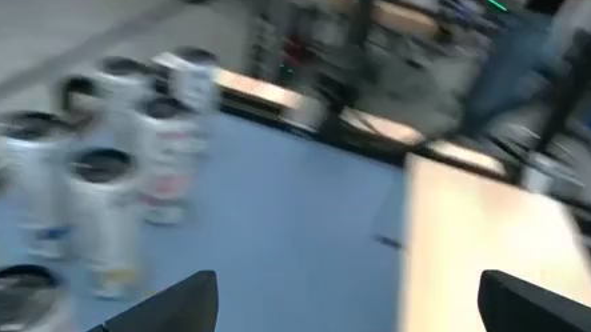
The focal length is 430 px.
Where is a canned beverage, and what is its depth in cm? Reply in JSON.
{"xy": [102, 171], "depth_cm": 39.1}
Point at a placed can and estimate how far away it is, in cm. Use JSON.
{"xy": [164, 118], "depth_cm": 48.6}
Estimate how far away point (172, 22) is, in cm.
309.0
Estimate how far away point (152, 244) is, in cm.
57.3
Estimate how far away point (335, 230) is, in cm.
69.3
